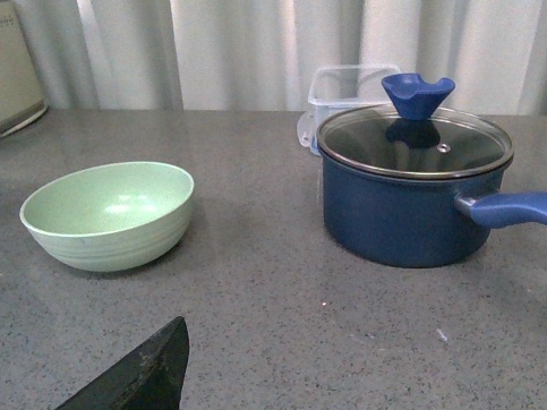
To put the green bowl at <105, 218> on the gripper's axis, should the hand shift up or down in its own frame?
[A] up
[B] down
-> B
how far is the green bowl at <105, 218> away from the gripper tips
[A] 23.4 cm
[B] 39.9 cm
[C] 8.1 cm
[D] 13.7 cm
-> B
